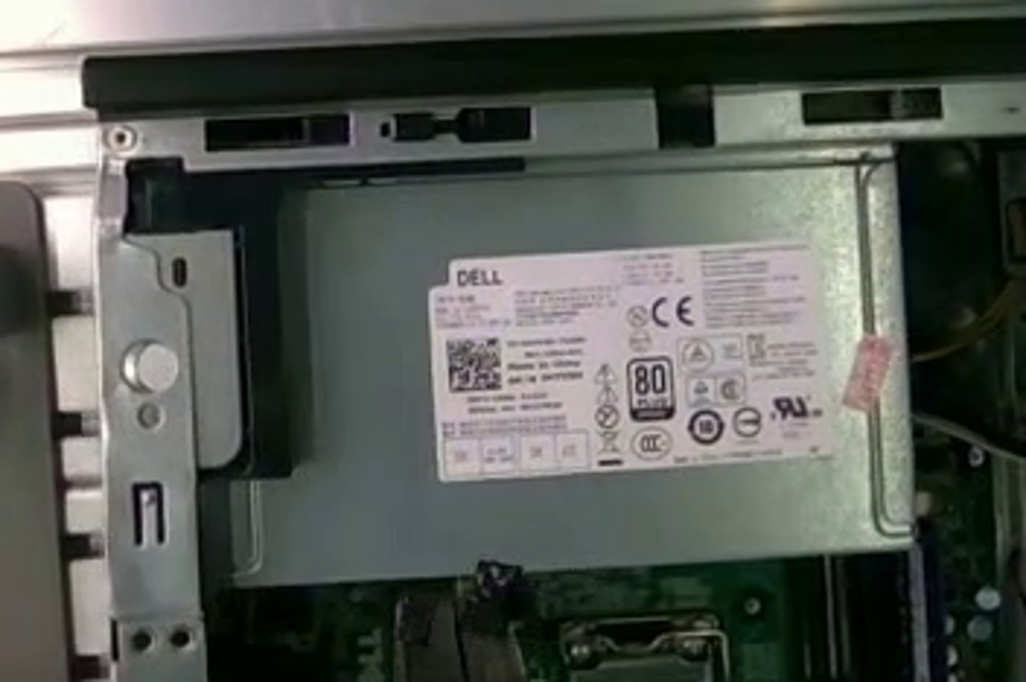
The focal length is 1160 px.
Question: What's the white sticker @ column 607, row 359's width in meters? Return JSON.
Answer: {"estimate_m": 0.042}

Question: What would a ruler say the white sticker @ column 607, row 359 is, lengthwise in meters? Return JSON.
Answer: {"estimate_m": 0.075}

